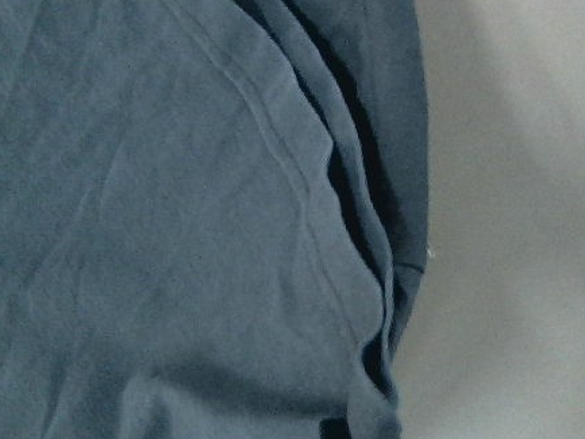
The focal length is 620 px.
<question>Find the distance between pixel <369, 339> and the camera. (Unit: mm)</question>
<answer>About 162 mm.</answer>
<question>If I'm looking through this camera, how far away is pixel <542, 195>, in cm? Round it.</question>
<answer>About 20 cm.</answer>
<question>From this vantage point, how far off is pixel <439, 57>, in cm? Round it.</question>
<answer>About 21 cm.</answer>
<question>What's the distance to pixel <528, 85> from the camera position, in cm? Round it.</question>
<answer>About 20 cm.</answer>
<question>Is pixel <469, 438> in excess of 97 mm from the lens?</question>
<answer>Yes.</answer>
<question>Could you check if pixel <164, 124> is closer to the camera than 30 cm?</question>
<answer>Yes.</answer>
